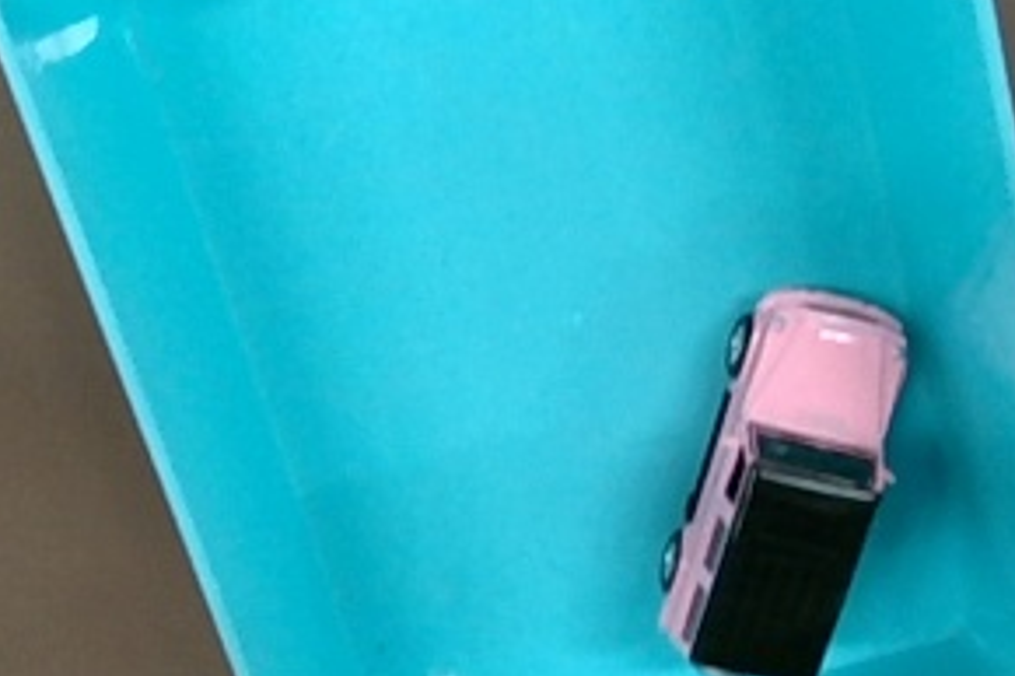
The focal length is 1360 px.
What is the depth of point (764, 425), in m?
0.43
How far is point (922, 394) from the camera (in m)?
0.46
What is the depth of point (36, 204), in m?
0.46
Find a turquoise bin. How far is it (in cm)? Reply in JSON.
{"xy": [439, 106], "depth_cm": 44.3}
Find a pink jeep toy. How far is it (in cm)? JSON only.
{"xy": [757, 562], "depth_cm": 42.3}
